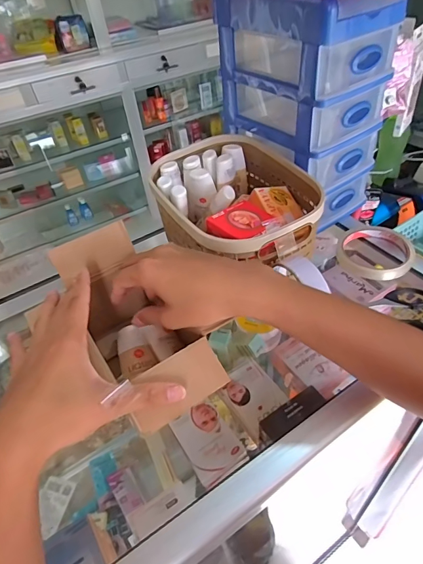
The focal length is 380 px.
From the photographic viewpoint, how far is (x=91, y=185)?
1.84 meters

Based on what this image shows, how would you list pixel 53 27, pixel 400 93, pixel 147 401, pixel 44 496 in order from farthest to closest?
pixel 53 27 > pixel 44 496 > pixel 400 93 > pixel 147 401

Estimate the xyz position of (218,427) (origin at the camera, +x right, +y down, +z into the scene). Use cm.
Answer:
(1.0, 21.1, 55.2)

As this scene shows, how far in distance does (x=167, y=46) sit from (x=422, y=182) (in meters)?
1.15

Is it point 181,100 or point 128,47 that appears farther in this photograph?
point 181,100

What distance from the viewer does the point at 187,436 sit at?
0.55 m

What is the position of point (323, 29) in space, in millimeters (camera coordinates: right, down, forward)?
(106, -239, 358)

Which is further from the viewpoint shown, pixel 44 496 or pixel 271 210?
pixel 44 496

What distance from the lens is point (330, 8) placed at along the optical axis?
1.134 feet

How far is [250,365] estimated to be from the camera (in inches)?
23.62

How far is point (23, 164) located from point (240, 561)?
5.161ft

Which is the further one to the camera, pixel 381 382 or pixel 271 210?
pixel 271 210

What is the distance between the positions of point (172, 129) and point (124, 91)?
1.071 feet

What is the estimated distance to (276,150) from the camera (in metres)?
0.48

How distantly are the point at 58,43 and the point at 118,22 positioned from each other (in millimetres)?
290

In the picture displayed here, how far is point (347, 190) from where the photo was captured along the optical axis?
518mm

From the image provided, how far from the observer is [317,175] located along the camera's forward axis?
0.46 metres

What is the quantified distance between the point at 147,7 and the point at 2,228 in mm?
1243

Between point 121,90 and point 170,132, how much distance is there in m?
0.34

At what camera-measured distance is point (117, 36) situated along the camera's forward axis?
1655 mm

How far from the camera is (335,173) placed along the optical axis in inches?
18.60

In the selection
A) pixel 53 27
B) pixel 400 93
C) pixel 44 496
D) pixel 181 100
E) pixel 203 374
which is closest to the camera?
pixel 203 374

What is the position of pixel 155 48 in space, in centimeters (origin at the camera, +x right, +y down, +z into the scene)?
(-22.4, -94.0, 154.8)
